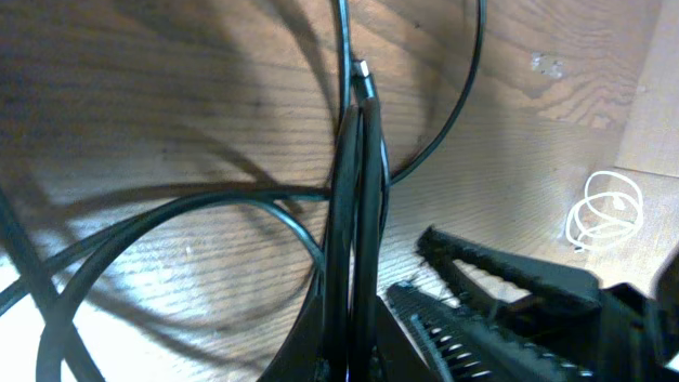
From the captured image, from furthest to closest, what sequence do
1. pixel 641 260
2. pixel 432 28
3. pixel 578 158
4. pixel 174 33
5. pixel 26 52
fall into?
pixel 641 260 > pixel 578 158 > pixel 432 28 > pixel 174 33 > pixel 26 52

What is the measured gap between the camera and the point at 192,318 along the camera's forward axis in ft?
0.455

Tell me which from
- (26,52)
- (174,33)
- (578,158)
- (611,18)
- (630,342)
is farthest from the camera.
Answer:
(578,158)

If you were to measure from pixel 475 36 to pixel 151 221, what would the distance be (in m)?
0.219

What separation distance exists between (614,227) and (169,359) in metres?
0.733

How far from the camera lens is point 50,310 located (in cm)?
10.3

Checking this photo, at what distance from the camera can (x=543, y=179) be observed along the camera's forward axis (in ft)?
1.311

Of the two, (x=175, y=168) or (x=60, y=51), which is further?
(x=175, y=168)

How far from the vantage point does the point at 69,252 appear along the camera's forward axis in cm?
10.5

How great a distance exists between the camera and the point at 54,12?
0.090 m

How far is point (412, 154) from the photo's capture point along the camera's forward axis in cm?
21.2

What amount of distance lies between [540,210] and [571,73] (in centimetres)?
16.1

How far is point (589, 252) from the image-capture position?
720mm

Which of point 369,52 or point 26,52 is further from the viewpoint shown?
point 369,52

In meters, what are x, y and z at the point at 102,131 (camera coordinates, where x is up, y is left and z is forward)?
(0.017, 0.070, 0.103)

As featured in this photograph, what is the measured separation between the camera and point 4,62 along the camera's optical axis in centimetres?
8.6

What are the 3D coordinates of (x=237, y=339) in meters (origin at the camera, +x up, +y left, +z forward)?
(-0.066, 0.046, 0.157)

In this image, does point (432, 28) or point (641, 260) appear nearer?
point (432, 28)

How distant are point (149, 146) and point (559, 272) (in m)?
0.172

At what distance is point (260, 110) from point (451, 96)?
0.454ft

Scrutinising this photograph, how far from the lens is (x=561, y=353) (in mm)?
143

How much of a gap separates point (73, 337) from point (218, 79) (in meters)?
0.095

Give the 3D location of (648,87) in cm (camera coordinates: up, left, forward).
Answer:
(19.4, -57.5, 64.1)
